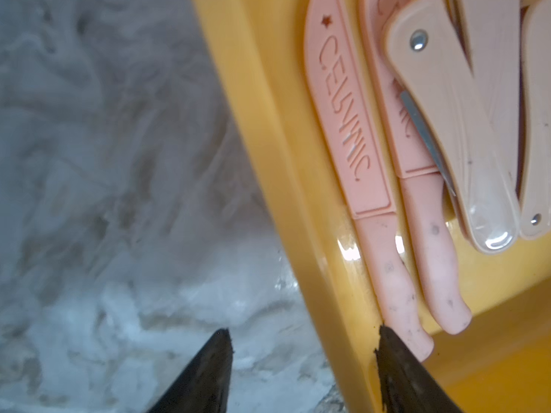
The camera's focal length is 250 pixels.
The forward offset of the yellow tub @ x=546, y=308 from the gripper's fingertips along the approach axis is 5 centimeters.
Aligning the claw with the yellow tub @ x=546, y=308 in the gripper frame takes 15 centimeters right and 4 centimeters down.
